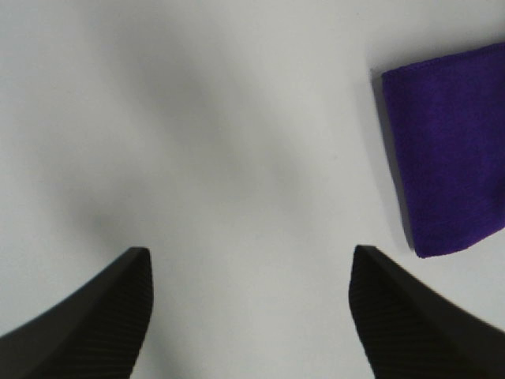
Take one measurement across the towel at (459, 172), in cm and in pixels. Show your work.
Actual size ≈ 13.1 cm
Edge pixels: (437, 58), (473, 244)
Apparent size = √((473 - 437)² + (244 - 58)²) = 189 px
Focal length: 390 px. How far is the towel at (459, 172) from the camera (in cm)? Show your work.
Depth = focal length · actual size / apparent size = 390 · 13.1 / 189 = 27.0 cm
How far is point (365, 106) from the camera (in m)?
0.267
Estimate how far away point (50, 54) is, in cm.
23.0
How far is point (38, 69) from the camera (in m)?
0.229
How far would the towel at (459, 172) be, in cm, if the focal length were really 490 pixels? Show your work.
Depth = focal length · actual size / apparent size = 490 · 13.1 / 189 = 34.0 cm
